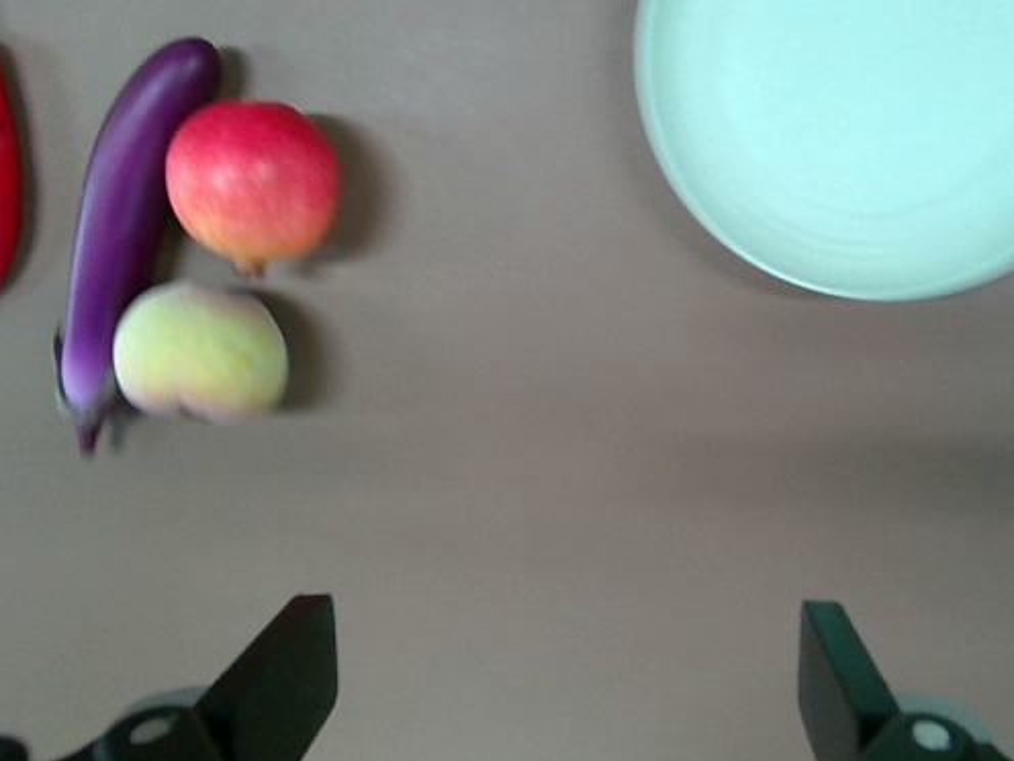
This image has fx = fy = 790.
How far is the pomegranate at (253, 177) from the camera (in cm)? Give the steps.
Real size ≈ 7.7 cm
Endpoints: (210, 248), (296, 111)
Apparent size = √((296 − 210)² + (248 − 111)²) = 162 px
Distance from the camera = focal length × real size ÷ apparent size = 790 × 7.7 ÷ 162 = 37.5 cm
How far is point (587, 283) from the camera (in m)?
0.419
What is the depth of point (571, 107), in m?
0.404
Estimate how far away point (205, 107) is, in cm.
37.4
